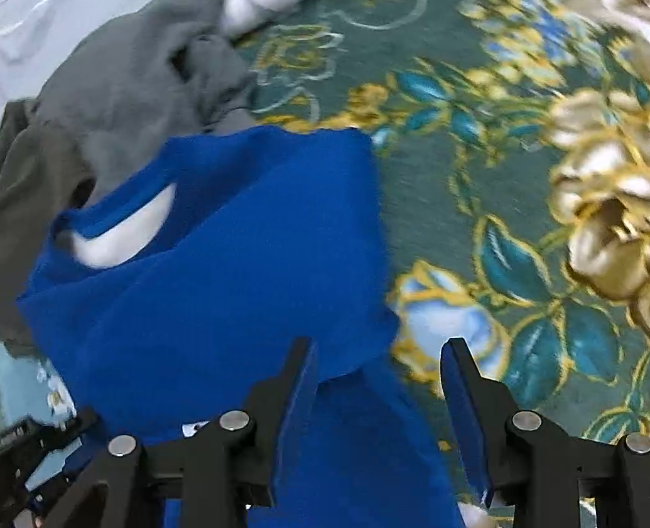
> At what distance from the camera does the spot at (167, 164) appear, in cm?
approx. 24.7 centimeters
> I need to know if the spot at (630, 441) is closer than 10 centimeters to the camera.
yes
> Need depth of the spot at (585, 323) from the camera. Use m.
approx. 0.195 meters
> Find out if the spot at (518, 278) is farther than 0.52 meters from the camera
no
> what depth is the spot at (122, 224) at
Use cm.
approx. 25.7 centimeters
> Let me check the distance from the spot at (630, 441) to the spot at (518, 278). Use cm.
approx. 17.0 centimeters
